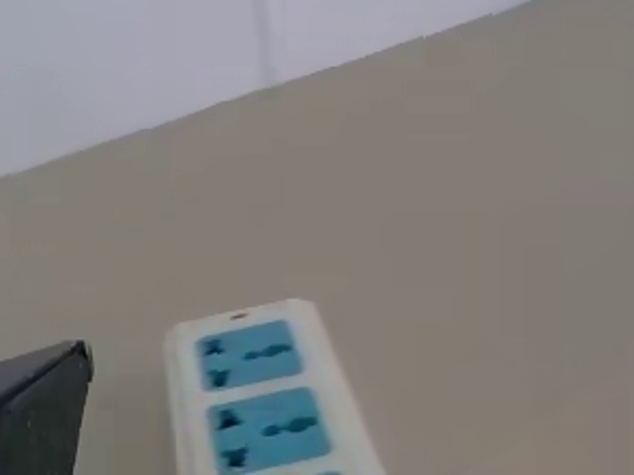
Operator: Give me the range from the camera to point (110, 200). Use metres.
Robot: about 0.488 metres
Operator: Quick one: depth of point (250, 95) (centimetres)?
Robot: about 62.7 centimetres
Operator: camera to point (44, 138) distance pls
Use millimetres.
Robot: about 514 millimetres
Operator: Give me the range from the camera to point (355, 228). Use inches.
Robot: about 16.7 inches
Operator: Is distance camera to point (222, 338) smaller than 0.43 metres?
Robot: yes
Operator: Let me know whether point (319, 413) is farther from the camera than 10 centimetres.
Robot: yes
